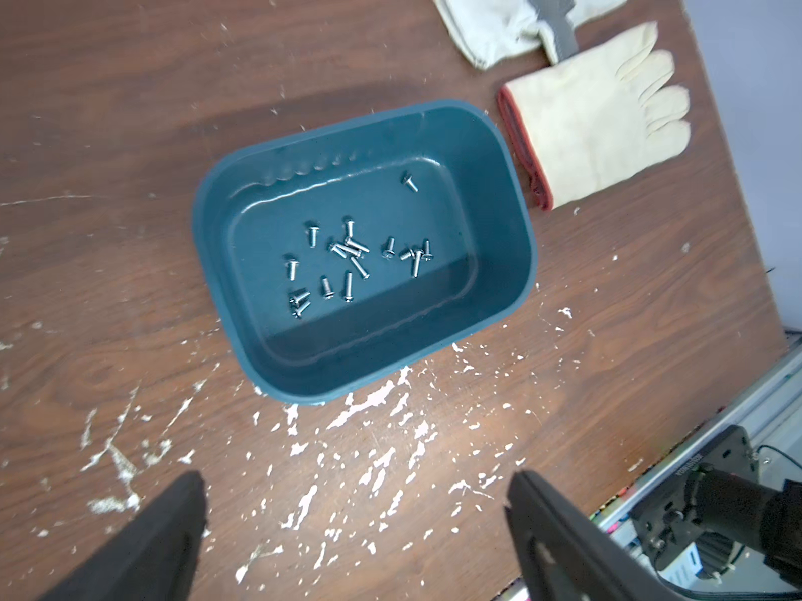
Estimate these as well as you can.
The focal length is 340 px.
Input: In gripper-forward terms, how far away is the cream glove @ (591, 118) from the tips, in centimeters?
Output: About 34 centimeters.
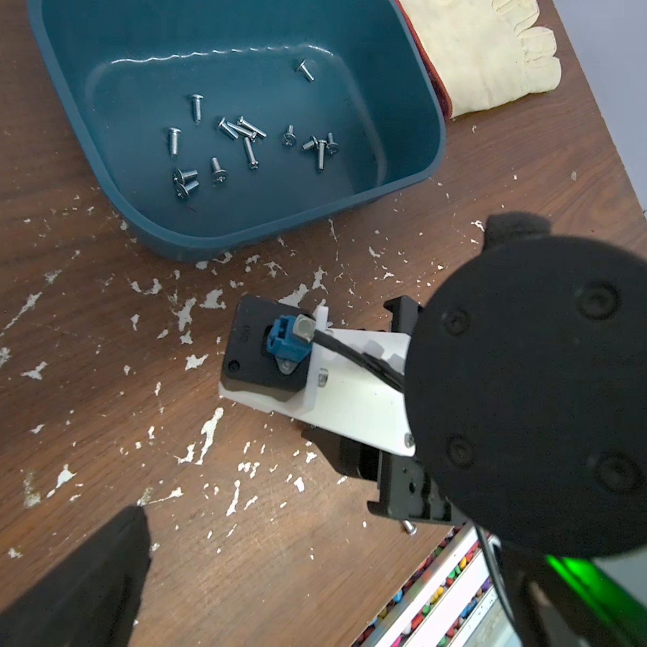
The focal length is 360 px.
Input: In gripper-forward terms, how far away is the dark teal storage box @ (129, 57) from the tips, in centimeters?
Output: About 23 centimeters.
